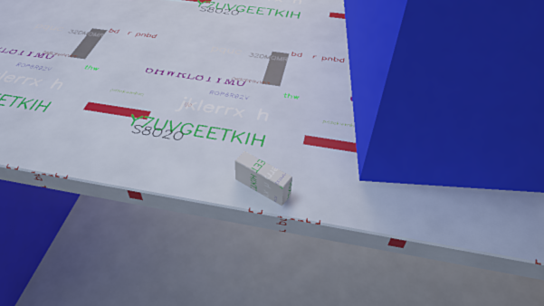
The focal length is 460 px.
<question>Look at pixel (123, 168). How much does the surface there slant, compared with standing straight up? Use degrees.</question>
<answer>90</answer>
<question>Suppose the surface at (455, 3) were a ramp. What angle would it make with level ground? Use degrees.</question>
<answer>90</answer>
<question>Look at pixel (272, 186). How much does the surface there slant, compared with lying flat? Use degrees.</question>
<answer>89</answer>
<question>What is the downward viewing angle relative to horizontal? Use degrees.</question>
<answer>48</answer>
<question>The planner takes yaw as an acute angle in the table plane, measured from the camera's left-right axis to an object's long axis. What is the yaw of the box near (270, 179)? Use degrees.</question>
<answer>34</answer>
